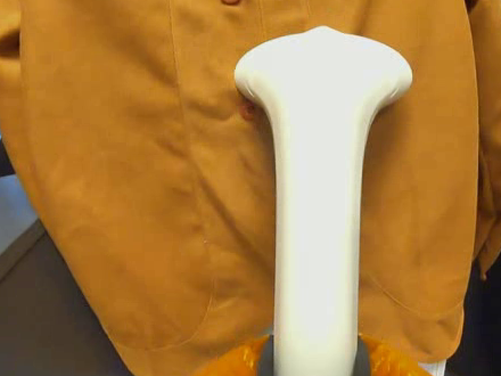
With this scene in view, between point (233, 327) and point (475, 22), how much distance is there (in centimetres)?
36.1

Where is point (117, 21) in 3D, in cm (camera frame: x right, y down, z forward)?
(-10.6, -14.2, 24.5)

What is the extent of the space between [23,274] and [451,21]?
40.6 centimetres

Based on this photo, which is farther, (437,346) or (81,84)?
(437,346)

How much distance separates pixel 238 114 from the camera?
257 millimetres

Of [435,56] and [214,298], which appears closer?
[435,56]

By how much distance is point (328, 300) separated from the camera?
0.393ft

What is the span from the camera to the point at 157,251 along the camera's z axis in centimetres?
28.5

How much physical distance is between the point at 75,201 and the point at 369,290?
24.9cm

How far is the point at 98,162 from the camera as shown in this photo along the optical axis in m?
0.276

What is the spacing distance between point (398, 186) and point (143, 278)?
0.710 feet

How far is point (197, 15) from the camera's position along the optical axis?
0.790 ft

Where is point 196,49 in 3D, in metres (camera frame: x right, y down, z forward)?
(-0.042, -0.112, 0.248)

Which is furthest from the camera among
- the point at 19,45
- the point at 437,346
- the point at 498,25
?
the point at 437,346

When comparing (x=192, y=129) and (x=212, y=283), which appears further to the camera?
(x=212, y=283)

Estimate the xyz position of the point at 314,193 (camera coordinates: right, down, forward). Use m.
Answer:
(0.023, 0.002, 0.134)

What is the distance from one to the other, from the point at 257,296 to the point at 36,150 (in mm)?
229

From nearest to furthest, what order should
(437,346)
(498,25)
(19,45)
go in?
(498,25)
(19,45)
(437,346)

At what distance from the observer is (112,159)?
0.905ft

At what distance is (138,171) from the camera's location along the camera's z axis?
27.7 cm

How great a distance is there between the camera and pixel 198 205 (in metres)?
0.280

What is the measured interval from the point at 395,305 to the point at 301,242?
211 mm

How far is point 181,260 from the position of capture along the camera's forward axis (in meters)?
0.289
